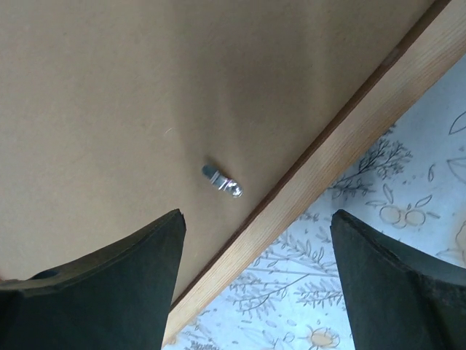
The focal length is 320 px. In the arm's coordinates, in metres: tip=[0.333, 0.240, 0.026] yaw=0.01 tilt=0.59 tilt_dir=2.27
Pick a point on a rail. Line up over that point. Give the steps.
Rail: at (354, 138)
Where the gripper would land: (266, 205)
Gap right in the image ≈ 0.038 m
Gap up in the image ≈ 0.039 m
Image right, in the arm's axes = (cos(yaw), sin(yaw)) = (cos(0.01), sin(0.01)) = (1.000, 0.010)
Image up, in the arm's axes = (-sin(yaw), cos(yaw)) = (-0.010, 1.000)
Move = gap right · image right + gap up · image up = 0.038 · (1.000, 0.010) + 0.039 · (-0.010, 1.000) = (0.038, 0.039) m
New position = tip + move = (0.333, 0.240) + (0.038, 0.039) = (0.371, 0.279) m
Length of the move = √(0.038² + 0.039²) = 0.054 m
Already lined up (within 0.02 m)? 0.054 ≥ 0.02, so no
